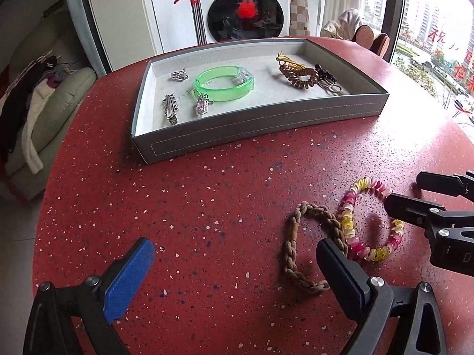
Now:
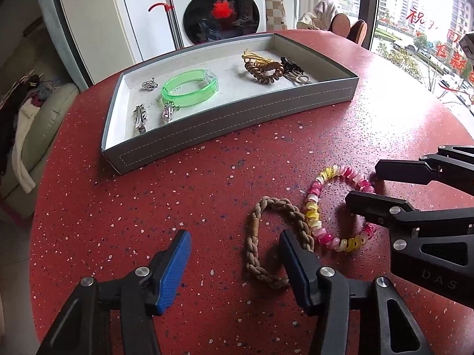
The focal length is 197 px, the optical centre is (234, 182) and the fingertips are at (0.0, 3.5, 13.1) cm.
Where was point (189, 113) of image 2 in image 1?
[225, 109]
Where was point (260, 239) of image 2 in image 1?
[298, 243]
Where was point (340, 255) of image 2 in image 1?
[368, 264]
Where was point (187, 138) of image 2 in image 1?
[223, 134]
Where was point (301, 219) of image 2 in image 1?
[337, 227]
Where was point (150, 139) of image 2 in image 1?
[185, 131]
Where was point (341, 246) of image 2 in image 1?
[371, 255]
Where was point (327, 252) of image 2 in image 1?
[357, 260]
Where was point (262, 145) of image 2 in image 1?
[299, 150]
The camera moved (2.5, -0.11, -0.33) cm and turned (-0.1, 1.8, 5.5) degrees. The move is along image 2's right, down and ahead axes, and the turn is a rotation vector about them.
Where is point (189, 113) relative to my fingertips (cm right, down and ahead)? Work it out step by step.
Same point in image 1: (225, 109)
Lens distortion: too large to triangulate
Depth by eye ≈ 20.6 cm
Right of the camera ≈ -5.1 cm
Down from the camera ≈ -7.8 cm
Offset = (right, down, depth) − fingertips = (-5.1, -7.8, 20.6) − (0.0, 3.5, 13.1) = (-5.1, -11.3, 7.5) cm
Between the fingers? no
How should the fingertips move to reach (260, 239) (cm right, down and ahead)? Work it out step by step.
Same point in image 1: (298, 243)
Lens distortion: too large to triangulate
Depth by eye ≈ 12.8 cm
Right of the camera = (x − centre x) × depth / focal length = (260 − 234) × 12.8 / 197 = 1.7 cm
Down from the camera = (y − centre y) × depth / focal length = (239 − 182) × 12.8 / 197 = 3.7 cm
Offset = (right, down, depth) − fingertips = (1.7, 3.7, 12.8) − (0.0, 3.5, 13.1) = (1.7, 0.2, -0.3) cm
Between the fingers? yes
